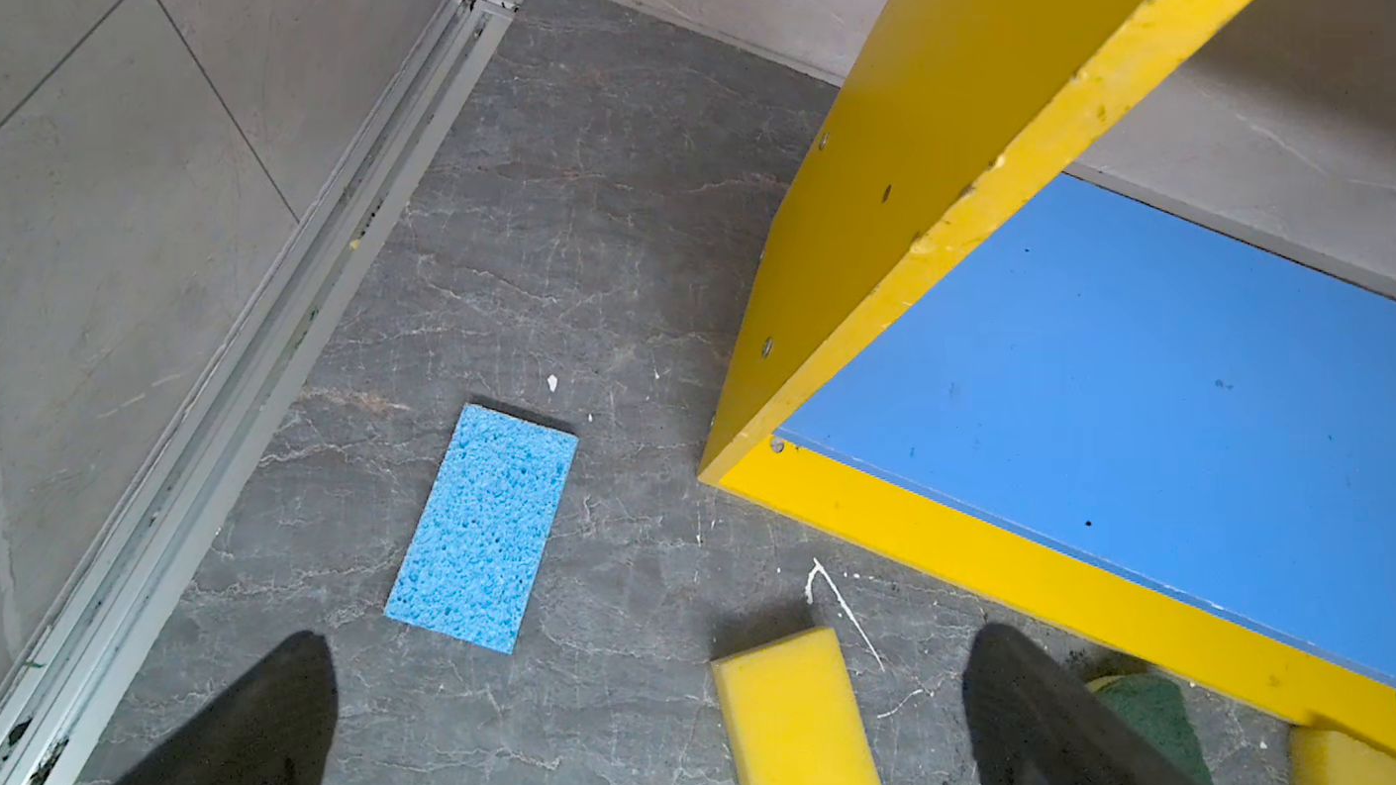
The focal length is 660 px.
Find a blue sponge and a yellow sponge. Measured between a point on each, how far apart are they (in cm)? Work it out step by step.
Blue sponge: at (473, 556), depth ≈ 38.8 cm
Yellow sponge: at (797, 734), depth ≈ 35.8 cm
Offset in the image plane ≈ 19.9 cm
Depth offset = 38.8 − 35.8 = 3.0 cm
Distance = √(offset in the image plane² + depth offset²) = √(19.9² + 3.0²) = 20.1 cm
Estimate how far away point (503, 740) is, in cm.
36.6
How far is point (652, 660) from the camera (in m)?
0.390
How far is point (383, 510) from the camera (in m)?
0.406
